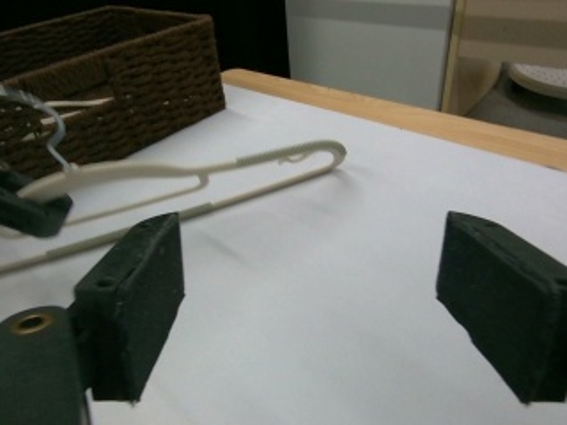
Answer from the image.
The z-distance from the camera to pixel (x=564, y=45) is 115.6 cm.
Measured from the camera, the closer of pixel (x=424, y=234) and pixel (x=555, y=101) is pixel (x=424, y=234).
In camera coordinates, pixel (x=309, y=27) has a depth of 162.6 cm.
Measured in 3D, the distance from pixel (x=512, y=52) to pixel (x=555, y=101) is 57.4 cm.
